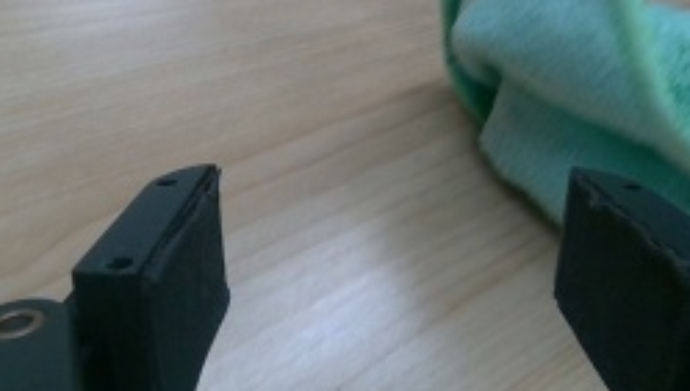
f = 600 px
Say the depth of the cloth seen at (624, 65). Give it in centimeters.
The depth is 14.2 centimeters.
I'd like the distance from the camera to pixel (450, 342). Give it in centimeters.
Its depth is about 16.4 centimeters.
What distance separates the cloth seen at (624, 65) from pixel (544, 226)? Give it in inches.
2.6 inches
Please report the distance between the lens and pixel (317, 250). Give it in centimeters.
Its depth is about 17.5 centimeters.
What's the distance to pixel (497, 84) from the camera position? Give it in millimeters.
It's 196 millimeters away.
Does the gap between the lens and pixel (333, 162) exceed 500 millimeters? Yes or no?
No
